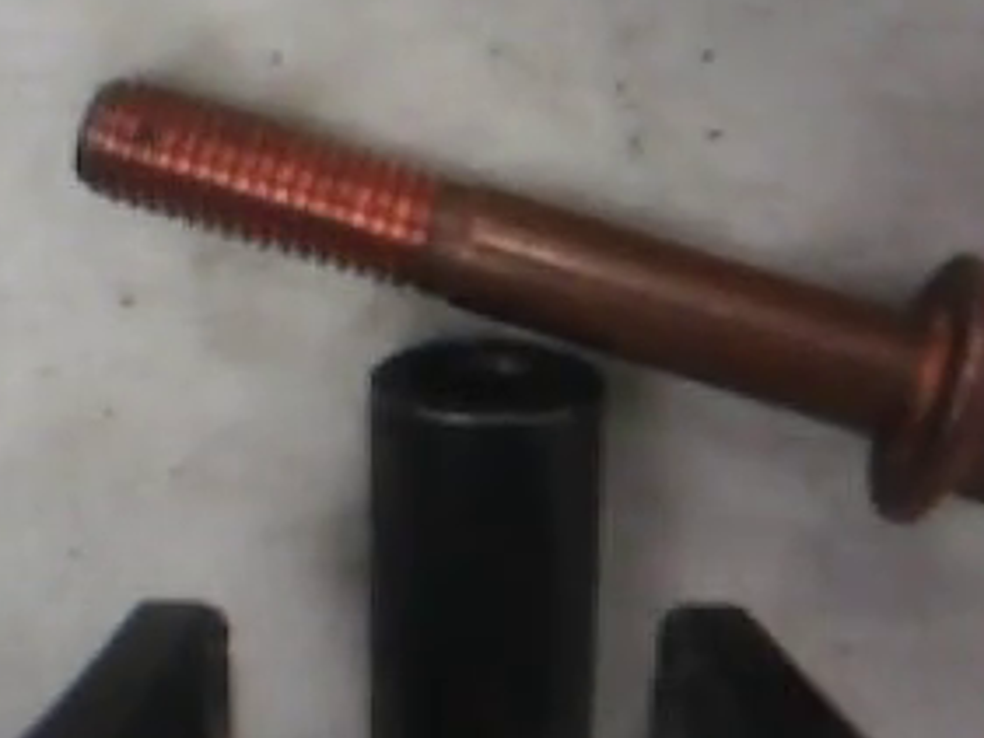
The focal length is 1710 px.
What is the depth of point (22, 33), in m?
0.130
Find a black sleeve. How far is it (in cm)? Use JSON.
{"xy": [484, 582], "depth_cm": 12.6}
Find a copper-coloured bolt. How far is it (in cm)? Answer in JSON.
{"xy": [625, 302], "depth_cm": 12.4}
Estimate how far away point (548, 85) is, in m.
0.130
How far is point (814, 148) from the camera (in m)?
0.131
